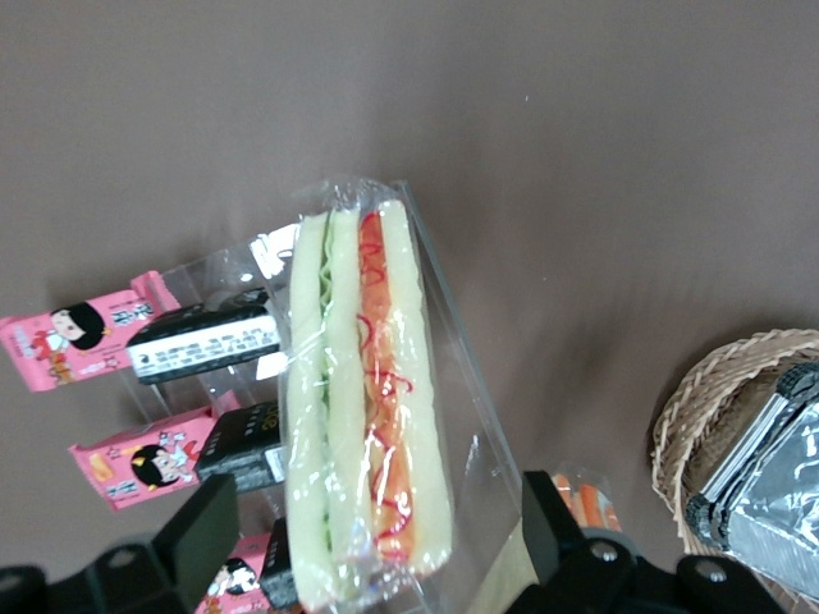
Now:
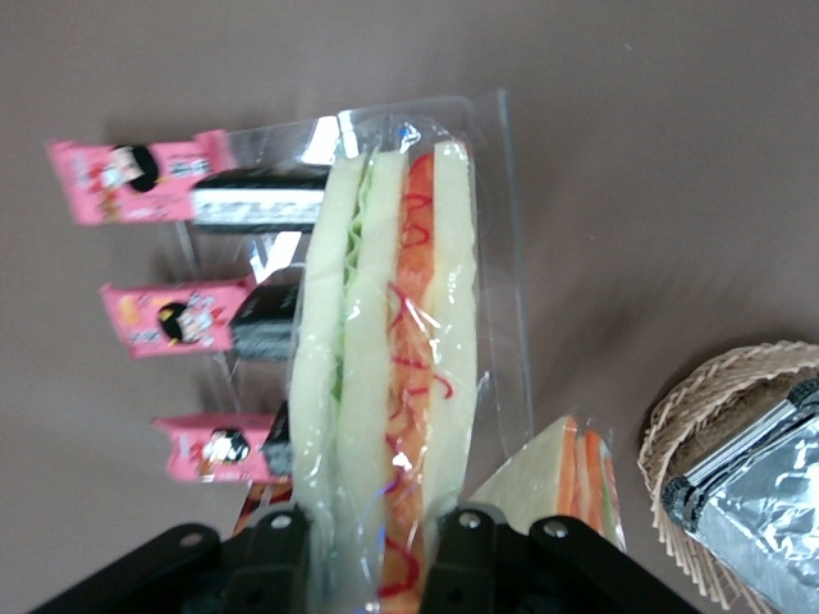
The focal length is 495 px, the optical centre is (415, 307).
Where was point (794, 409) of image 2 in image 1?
[786, 402]
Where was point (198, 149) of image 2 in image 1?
[136, 294]
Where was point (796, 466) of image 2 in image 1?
[809, 454]
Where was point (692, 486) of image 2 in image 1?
[712, 503]
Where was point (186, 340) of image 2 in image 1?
[166, 481]
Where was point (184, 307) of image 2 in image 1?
[157, 448]
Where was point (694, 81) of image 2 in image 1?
[597, 113]
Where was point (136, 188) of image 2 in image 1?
[80, 348]
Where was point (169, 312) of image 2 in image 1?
[141, 459]
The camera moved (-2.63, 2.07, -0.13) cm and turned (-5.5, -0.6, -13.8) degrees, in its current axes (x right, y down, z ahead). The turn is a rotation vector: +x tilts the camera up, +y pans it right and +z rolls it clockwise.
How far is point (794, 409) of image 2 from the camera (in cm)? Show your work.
In image 1: (786, 402)
Lens distortion: small
Corrected for the turn = (786, 402) rotated by (5.5, 0.6, 13.8) degrees = (758, 439)
Shift in x = 758 - 794 = -36 px
Pixels from centre = 758 - 415 = 343 px
Depth = (focal length * move right - pixels from centre * move ahead) / shift = (495 * (-2.63) - 343 * (-0.13)) / (-36) = (-1301.85 - (-44.59)) / (-36) = -1257.26 / (-36) = 34.9 cm
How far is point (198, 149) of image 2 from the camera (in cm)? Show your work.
In image 1: (136, 294)
Lens distortion: small
Corrected for the turn = (136, 294) rotated by (5.5, 0.6, 13.8) degrees = (156, 180)
Shift in x = 156 - 198 = -42 px
Pixels from centre = 156 - 415 = -259 px
Depth = (focal length * move right - pixels from centre * move ahead) / shift = (495 * (-2.63) - (-259) * (-0.13)) / (-42) = (-1301.85 - 33.67) / (-42) = -1335.52 / (-42) = 31.8 cm
